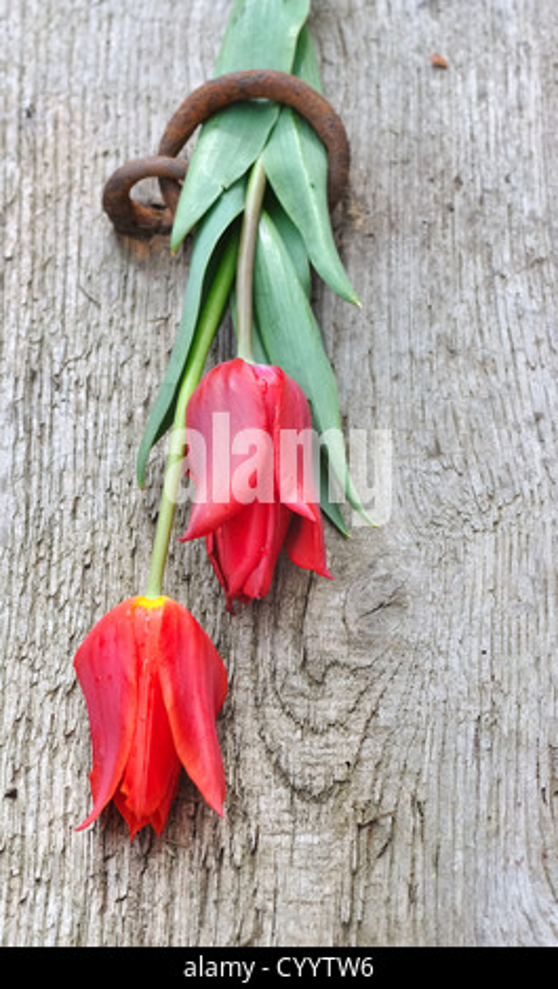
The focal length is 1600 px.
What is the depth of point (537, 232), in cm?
50.5
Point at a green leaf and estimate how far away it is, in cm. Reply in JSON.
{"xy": [300, 348], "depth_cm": 46.1}
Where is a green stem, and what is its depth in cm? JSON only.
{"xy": [180, 413], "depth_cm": 45.1}
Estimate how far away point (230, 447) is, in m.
0.426
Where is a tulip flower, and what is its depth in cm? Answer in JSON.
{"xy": [253, 476], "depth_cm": 42.0}
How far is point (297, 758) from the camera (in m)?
0.439
